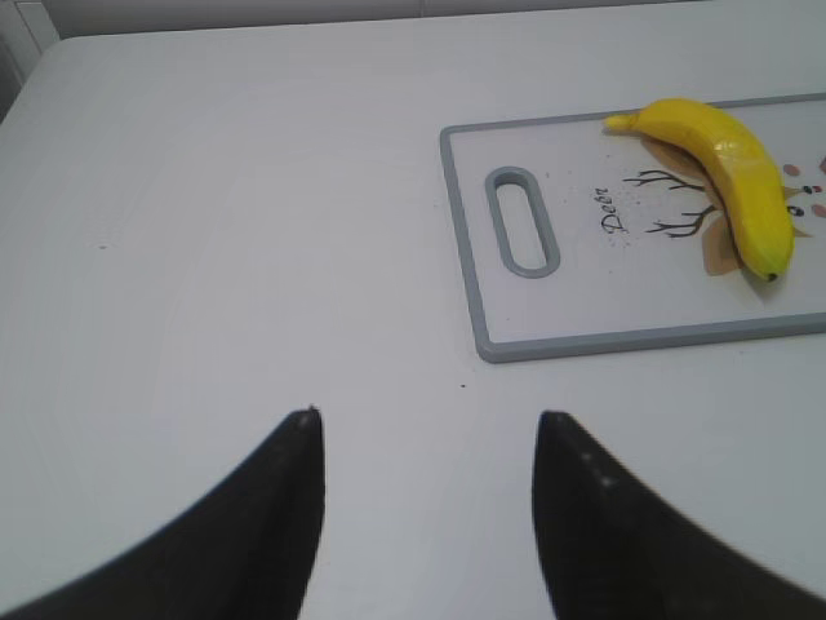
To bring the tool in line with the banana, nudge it right.
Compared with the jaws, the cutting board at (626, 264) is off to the right.
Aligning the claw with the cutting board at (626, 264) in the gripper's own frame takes 0.14 metres to the right and 0.06 metres down.
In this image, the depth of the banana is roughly 0.45 metres.
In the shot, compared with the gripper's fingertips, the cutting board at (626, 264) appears higher.
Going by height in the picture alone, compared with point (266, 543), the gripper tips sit higher.
